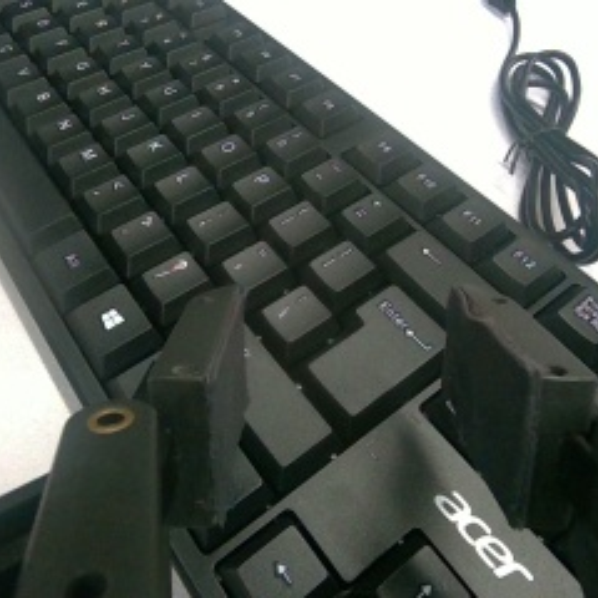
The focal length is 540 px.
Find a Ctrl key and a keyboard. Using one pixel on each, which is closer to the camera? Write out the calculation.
Ctrl key: pixel (275, 569), depth ≈ 10.5 cm
Keyboard: pixel (173, 168), depth ≈ 17.0 cm
Comparison: 10.5 < 17.0
Closer: Ctrl key
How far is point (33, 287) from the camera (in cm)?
14.7
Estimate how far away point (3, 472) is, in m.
0.132
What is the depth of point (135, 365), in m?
0.130
